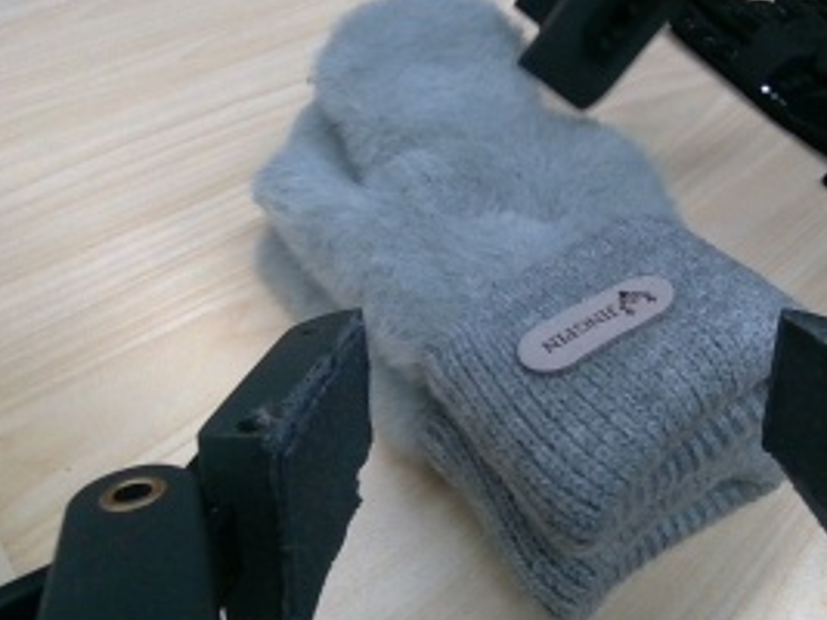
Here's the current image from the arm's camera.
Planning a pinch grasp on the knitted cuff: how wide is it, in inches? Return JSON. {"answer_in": 3.0}
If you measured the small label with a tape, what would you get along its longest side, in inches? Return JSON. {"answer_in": 1.6}
